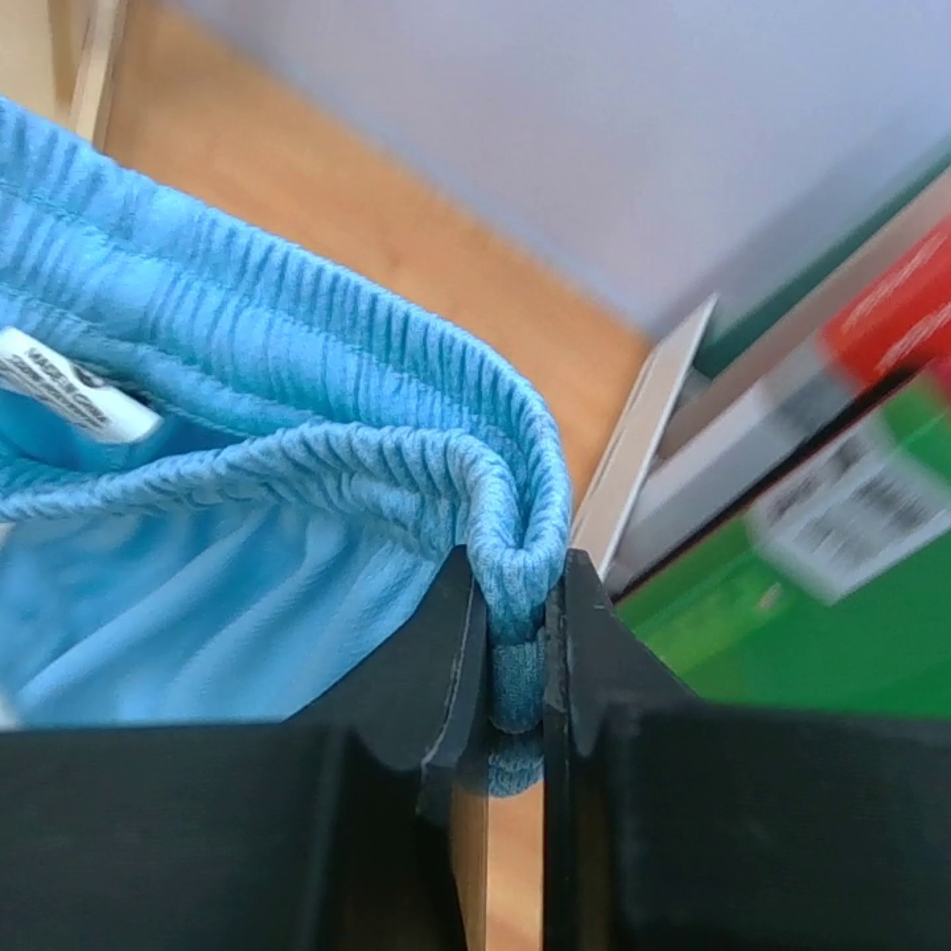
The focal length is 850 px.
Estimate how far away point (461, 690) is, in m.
0.09
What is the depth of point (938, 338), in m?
0.40
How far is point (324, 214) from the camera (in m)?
0.62
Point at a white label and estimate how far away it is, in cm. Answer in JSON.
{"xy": [848, 517], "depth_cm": 34.6}
